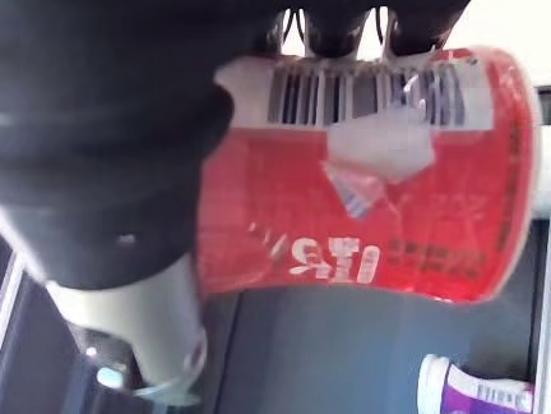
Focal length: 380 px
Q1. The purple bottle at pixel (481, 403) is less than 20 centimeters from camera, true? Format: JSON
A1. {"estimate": false}

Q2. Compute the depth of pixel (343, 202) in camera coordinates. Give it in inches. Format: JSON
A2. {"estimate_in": 3.5}

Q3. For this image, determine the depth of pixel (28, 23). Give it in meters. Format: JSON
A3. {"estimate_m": 0.040}

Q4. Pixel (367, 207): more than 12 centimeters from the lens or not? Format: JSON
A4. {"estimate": false}

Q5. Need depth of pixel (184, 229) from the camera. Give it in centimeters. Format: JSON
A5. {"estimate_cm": 6.8}

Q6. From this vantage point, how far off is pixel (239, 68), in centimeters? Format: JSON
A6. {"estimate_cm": 9.4}

